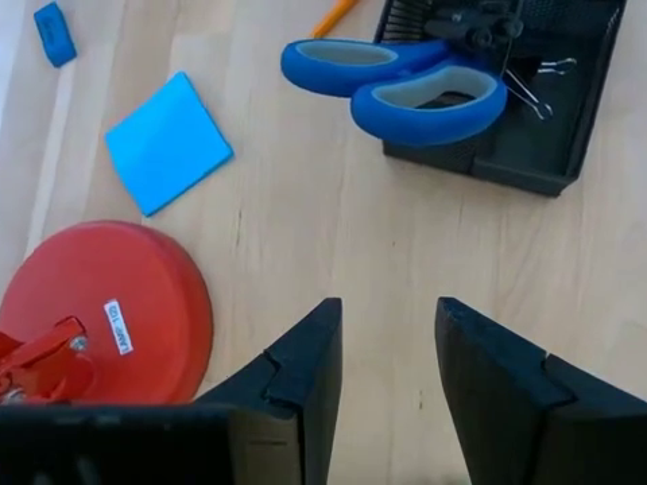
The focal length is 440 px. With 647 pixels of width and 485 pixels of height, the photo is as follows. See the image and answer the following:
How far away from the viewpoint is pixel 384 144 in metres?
0.266

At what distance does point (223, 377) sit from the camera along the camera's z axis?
28.0 cm

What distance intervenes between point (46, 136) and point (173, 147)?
11.7cm

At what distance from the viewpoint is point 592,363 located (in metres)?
0.232

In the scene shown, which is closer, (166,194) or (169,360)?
(169,360)

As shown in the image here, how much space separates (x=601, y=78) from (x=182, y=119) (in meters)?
0.262

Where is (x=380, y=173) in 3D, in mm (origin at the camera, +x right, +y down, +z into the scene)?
(37, -44, 278)

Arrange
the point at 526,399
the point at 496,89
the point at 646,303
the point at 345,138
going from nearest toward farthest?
the point at 526,399 → the point at 496,89 → the point at 646,303 → the point at 345,138

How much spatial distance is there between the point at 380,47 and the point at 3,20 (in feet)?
1.241

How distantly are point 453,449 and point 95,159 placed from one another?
0.316m

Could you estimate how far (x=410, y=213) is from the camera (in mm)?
269

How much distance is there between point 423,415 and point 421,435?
11 mm

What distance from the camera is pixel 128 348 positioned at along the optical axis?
27.0 centimetres

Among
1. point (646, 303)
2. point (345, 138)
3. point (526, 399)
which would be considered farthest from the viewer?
point (345, 138)

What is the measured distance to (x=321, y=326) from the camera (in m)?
0.087

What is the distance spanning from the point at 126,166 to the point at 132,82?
6.9cm

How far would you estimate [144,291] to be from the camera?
0.902 ft

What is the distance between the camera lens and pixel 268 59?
31.0cm

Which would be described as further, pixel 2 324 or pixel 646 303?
pixel 2 324

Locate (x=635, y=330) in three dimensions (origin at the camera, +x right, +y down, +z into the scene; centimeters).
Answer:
(17.0, 4.8, 23.0)

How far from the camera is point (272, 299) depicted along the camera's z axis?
11.06 inches

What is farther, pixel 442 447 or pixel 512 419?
pixel 442 447

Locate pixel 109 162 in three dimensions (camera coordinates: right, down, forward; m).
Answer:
(-0.158, -0.059, 0.328)
